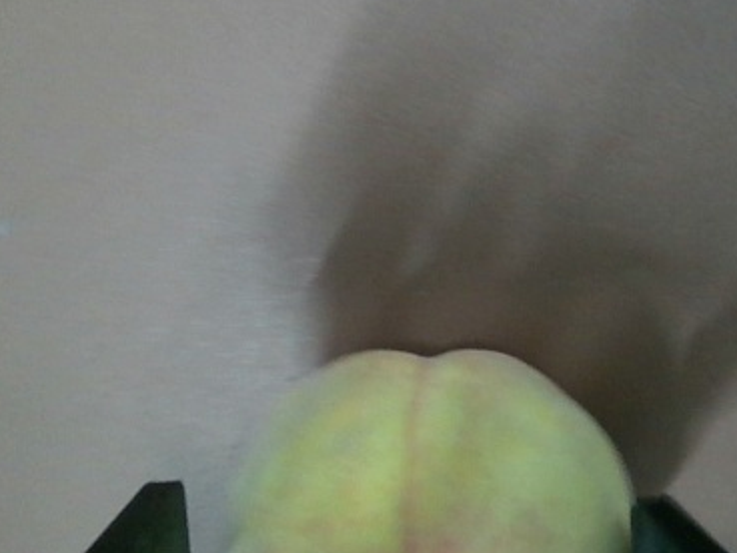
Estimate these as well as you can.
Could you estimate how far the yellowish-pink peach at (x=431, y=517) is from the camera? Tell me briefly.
Approximately 129 millimeters.

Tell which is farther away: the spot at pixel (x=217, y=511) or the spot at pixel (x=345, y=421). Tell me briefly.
The spot at pixel (x=217, y=511) is deeper.

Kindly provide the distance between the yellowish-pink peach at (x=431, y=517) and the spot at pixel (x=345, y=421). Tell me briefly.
approx 24 millimeters

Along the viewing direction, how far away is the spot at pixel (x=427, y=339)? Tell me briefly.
Maybe 167 millimeters.

